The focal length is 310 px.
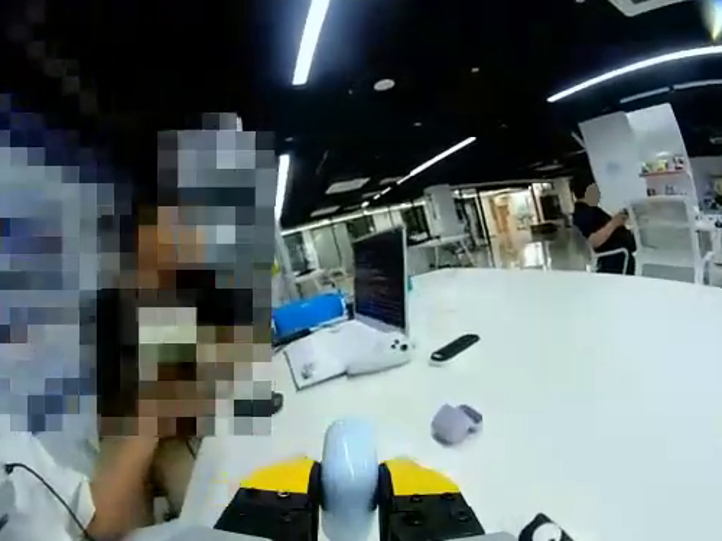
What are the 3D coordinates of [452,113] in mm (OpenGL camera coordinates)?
(1191, 2120, -3525)

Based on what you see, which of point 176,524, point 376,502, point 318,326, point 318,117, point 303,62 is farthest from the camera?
point 318,117

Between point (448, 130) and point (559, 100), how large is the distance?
5.729 feet

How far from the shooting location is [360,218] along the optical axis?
5.40 meters

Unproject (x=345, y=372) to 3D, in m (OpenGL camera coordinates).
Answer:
(-0.030, -0.203, -0.579)

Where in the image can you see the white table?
(627, 385)

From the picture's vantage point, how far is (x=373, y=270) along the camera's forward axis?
776 mm

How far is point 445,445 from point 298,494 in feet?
0.93

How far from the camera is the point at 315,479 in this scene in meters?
0.08

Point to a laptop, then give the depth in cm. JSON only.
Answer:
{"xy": [380, 282], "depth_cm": 73.5}

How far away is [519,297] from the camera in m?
0.79

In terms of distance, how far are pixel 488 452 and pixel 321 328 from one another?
0.75 metres

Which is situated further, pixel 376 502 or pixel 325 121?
pixel 325 121

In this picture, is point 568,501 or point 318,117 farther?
point 318,117

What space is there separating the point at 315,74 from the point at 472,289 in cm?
250.1

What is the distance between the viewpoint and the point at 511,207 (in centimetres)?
496.8

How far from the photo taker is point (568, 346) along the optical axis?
16.72 inches

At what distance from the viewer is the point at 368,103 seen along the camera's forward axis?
121.66 inches

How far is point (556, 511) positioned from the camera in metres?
0.15

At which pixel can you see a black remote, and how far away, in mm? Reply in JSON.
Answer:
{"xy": [454, 346], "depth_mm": 544}
